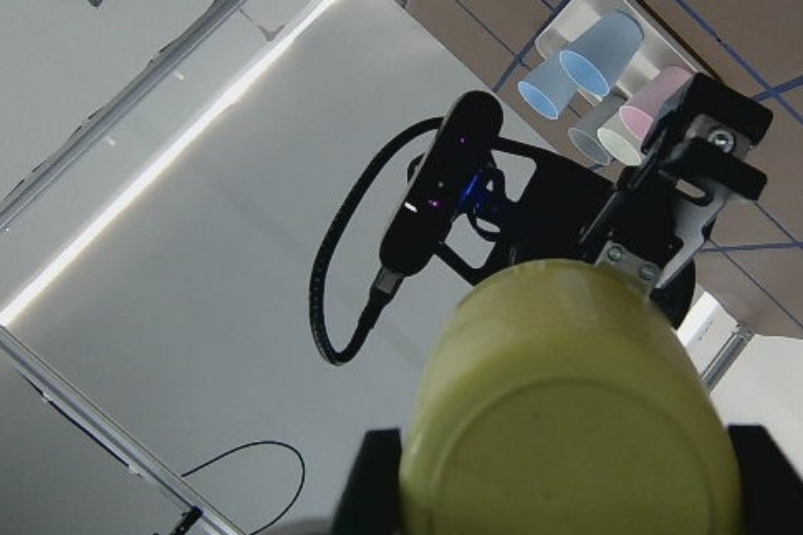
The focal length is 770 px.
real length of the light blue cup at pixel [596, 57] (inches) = 4.0
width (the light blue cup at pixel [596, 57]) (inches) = 2.5
